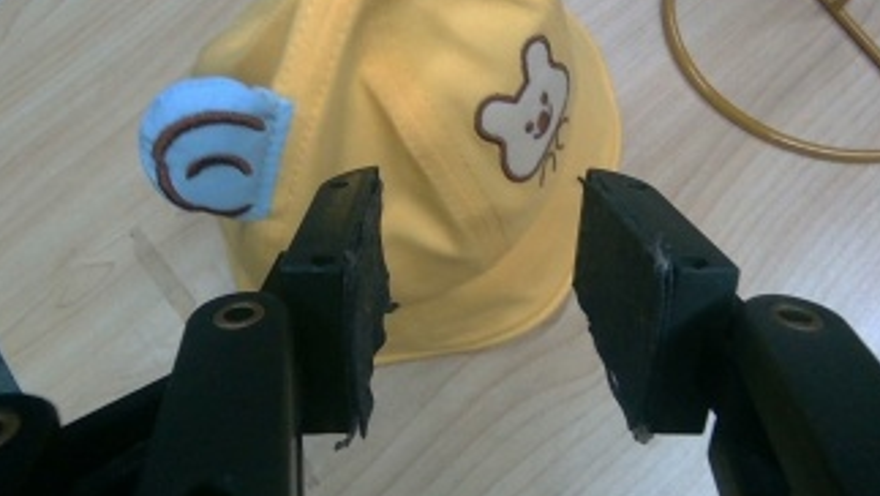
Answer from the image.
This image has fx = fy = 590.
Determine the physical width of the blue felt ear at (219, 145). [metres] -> About 0.037m.
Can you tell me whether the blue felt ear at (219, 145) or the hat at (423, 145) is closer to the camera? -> The blue felt ear.
